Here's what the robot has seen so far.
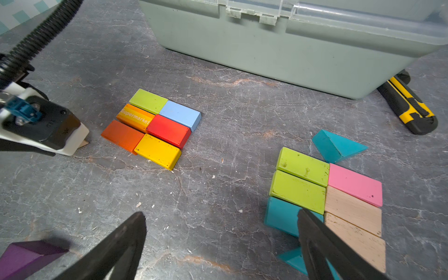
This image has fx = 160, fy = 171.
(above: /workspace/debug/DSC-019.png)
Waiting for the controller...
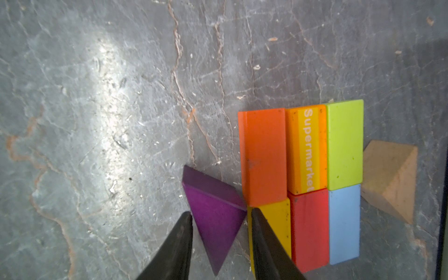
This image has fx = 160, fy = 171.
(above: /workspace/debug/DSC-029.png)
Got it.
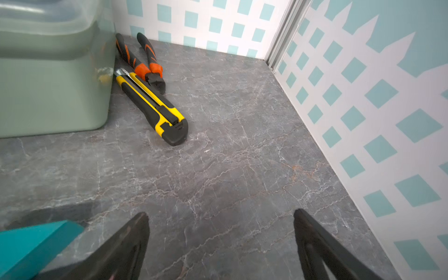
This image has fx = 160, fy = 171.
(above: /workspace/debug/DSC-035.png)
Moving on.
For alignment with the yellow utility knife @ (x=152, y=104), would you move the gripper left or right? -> Left
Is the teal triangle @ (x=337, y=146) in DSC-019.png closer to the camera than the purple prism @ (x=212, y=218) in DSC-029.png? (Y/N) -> N
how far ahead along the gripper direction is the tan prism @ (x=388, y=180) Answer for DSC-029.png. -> ~24 millimetres
